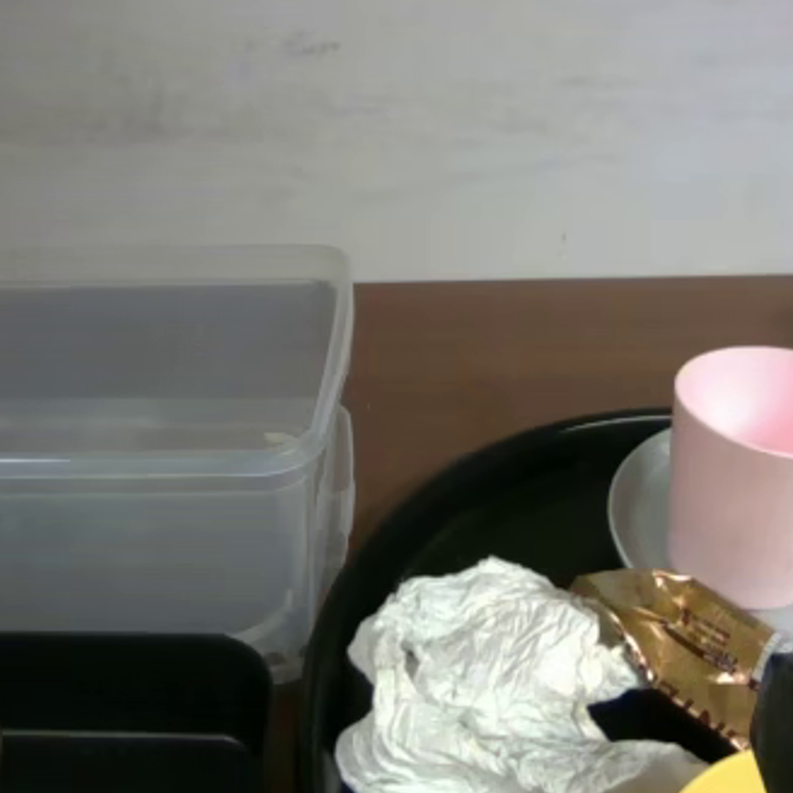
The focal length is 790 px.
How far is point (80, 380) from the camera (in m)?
0.445
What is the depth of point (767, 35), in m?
0.528
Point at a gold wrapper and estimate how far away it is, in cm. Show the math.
Pixel: (699, 644)
Edges: (648, 680), (712, 592)
Apparent span = √((712 - 648)² + (680 - 592)²) = 109 px
Physical span ≈ 3.8 cm
Distance = focal length · physical span / apparent span = 790 · 3.8 / 109 = 27.5 cm
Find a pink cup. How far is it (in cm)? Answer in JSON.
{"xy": [791, 424], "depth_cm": 30.6}
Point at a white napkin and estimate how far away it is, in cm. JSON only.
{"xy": [479, 760], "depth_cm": 24.0}
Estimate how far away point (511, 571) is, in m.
0.298
